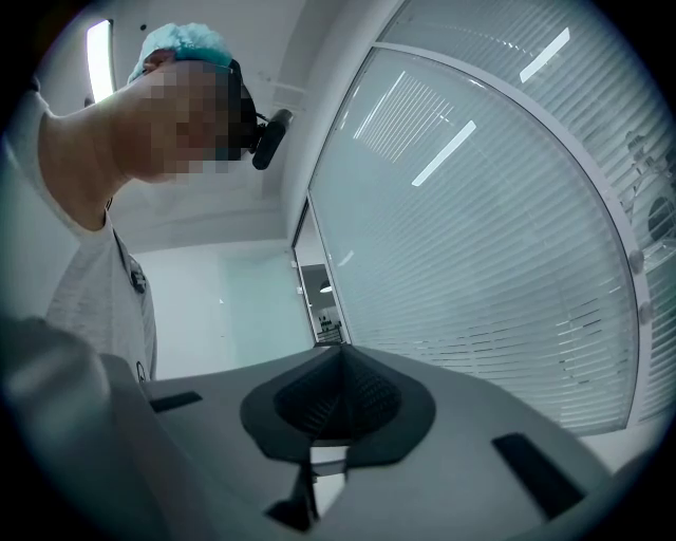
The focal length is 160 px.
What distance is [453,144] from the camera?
0.31 m

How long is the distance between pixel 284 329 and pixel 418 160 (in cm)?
175.2

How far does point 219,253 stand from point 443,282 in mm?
2143

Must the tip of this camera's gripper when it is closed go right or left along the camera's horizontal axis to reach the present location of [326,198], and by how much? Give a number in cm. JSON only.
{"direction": "left", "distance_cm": 7.4}

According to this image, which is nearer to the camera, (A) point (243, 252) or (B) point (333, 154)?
(B) point (333, 154)

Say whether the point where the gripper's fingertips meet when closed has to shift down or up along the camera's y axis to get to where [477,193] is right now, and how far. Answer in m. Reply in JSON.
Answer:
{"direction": "up", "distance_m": 0.235}

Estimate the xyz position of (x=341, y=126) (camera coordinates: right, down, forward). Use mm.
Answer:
(12, -802, 720)

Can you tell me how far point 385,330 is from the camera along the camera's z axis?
657 millimetres

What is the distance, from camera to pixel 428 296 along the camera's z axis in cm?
46.4

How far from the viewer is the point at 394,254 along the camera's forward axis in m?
0.57

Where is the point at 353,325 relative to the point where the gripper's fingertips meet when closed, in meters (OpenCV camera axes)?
(0.085, 0.268, 0.769)

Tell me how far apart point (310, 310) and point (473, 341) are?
1609 mm

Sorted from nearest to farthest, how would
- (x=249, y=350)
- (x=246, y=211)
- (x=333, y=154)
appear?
(x=333, y=154) < (x=249, y=350) < (x=246, y=211)

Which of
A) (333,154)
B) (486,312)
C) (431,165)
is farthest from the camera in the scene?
(333,154)

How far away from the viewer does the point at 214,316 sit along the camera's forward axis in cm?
138.5

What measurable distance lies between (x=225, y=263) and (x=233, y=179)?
4.052 feet

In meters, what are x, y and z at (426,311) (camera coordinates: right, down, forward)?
(0.281, 0.136, 0.474)

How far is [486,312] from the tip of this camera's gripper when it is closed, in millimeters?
430

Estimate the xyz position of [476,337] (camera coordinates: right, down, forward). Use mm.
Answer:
(368, 183, 331)

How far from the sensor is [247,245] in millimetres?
1811

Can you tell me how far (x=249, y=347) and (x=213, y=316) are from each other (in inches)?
19.65

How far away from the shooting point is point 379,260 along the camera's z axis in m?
0.64

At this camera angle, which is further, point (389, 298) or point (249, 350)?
point (249, 350)

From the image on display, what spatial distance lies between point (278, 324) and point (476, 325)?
1.68 m

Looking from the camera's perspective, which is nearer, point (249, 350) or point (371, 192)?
point (371, 192)

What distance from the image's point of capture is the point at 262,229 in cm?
203.7

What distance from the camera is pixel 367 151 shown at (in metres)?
0.60
